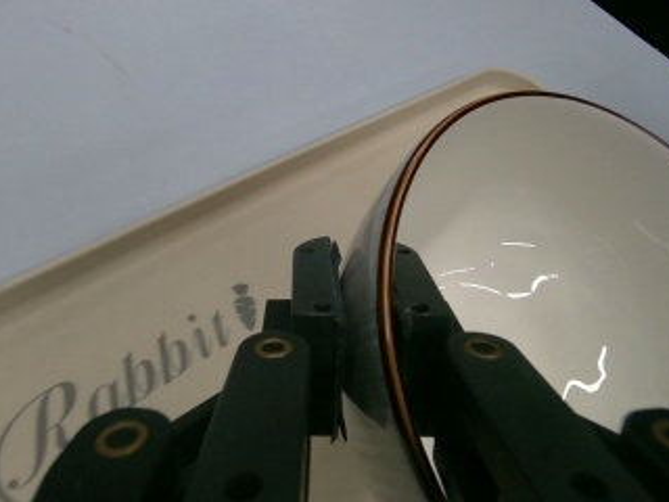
<question>Please tell me the depth of pixel (26,170) as seen from the camera. (in inches) Roughly is fine.</question>
<answer>Approximately 7 inches.</answer>
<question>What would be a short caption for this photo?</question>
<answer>Gripper holding a white bowl over a tray</answer>
<question>Depth to pixel (17,113), please. (in inches) Roughly is fine.</question>
<answer>Approximately 8 inches.</answer>
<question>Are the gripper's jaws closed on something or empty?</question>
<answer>Closed on a bowl's rim</answer>
<question>Out of the beige tray at pixel (124,281) and pixel (159,197), which is closer in?</question>
<answer>The beige tray at pixel (124,281).</answer>
<question>Give me the depth of pixel (168,231). (in inches) Roughly is fine.</question>
<answer>Approximately 7 inches.</answer>
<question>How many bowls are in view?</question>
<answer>One</answer>
